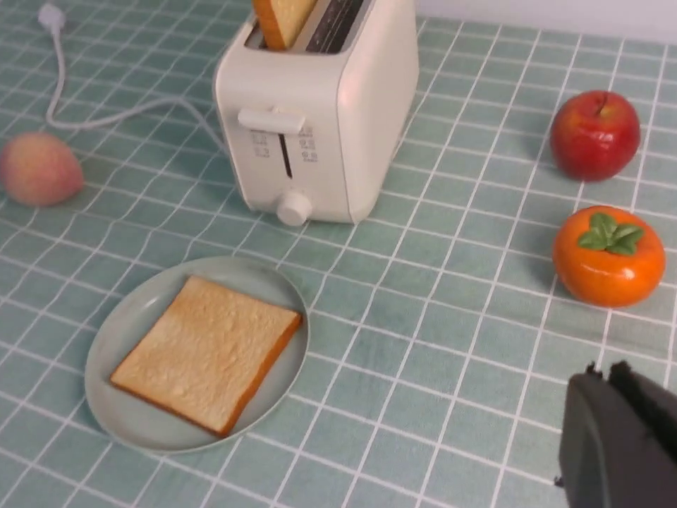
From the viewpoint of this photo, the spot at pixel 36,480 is 489 millimeters away.
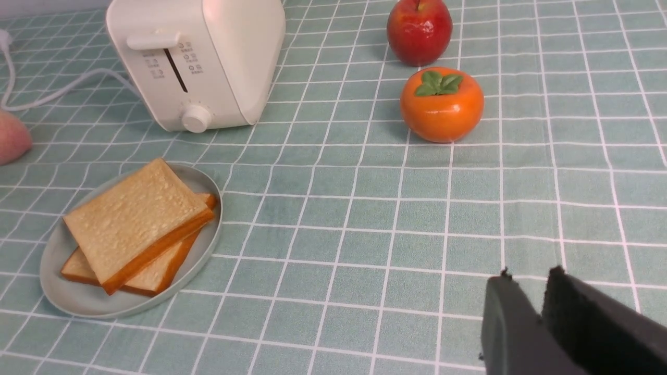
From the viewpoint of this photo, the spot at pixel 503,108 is 525 millimeters away.
